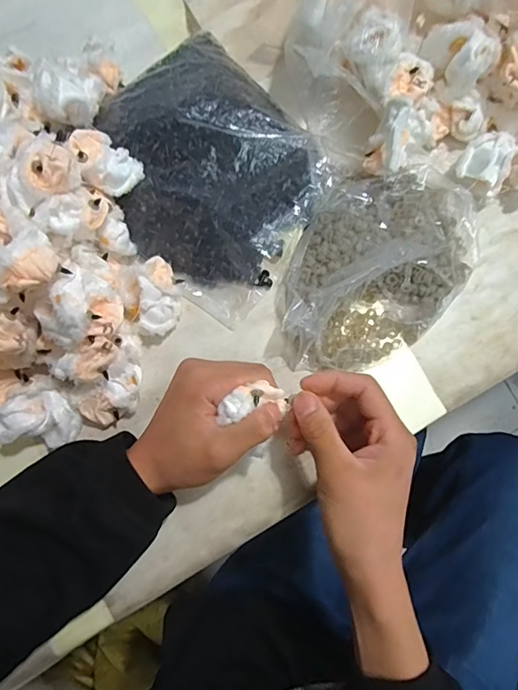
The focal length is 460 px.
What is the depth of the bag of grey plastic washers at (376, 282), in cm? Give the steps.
Opposite edges: (286, 271), (472, 269)
True span ≈ 15.6 cm
Apparent span = √((472 − 286)² + (271 − 269)²) = 186 px
Distance from the camera = focal length × true span ÷ apparent span = 460 × 15.6 ÷ 186 = 38.6 cm
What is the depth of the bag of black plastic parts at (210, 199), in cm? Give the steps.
Opposite edges: (100, 109), (273, 283)
True span ≈ 21.9 cm
Apparent span = √((273 − 100)² + (283 − 109)²) = 245 px
Distance from the camera = focal length × true span ÷ apparent span = 460 × 21.9 ÷ 245 = 41.1 cm
